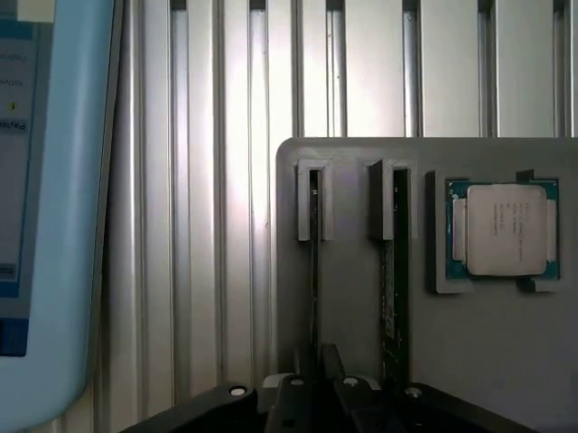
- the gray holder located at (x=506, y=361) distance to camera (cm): 17.4
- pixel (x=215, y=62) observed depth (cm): 18.0
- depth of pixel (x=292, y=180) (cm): 17.3
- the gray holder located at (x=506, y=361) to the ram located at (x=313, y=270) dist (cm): 10.6
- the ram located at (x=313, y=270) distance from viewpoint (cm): 16.8
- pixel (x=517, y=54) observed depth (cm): 18.4
